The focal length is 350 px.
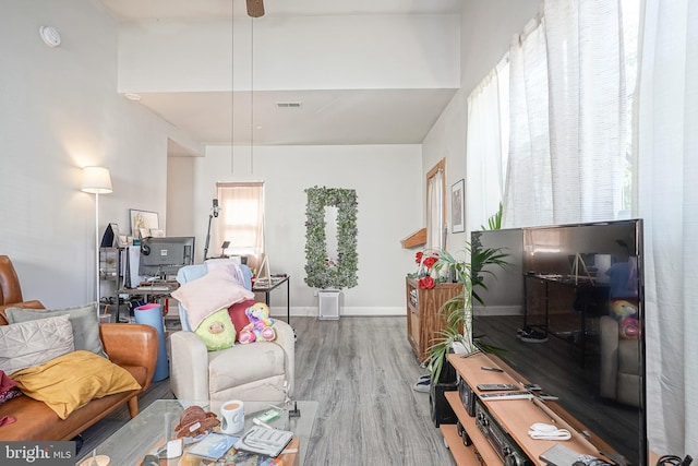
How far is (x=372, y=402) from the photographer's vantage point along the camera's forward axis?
8.78ft

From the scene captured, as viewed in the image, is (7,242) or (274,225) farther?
(274,225)

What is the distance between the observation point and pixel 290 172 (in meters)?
5.90

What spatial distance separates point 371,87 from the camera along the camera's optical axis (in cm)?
369

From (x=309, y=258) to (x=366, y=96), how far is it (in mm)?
2869

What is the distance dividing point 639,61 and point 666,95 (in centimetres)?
18

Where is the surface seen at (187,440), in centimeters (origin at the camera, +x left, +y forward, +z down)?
(69, 149, 88)

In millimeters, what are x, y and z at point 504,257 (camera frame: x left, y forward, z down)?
(-777, 1753, 120)

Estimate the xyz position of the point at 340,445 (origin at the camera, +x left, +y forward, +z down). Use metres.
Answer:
(0.05, 2.11, 1.28)

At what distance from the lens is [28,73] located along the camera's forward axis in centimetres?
277

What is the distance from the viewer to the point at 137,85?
12.4 feet

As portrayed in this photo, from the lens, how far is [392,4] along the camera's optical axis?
140 inches

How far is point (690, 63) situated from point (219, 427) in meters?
2.15

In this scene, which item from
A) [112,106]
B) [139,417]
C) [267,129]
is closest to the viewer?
[139,417]

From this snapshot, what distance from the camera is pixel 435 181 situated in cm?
478

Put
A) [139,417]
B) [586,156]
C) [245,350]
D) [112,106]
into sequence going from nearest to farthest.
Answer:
1. [586,156]
2. [139,417]
3. [245,350]
4. [112,106]

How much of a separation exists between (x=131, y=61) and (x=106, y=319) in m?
2.71

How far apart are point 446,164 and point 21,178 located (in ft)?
13.0

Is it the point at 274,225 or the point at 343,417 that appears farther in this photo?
the point at 274,225

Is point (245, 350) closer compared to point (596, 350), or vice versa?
point (596, 350)

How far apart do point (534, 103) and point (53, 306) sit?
13.0 ft

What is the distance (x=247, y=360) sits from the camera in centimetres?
232

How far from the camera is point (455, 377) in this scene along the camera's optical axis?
90.9 inches
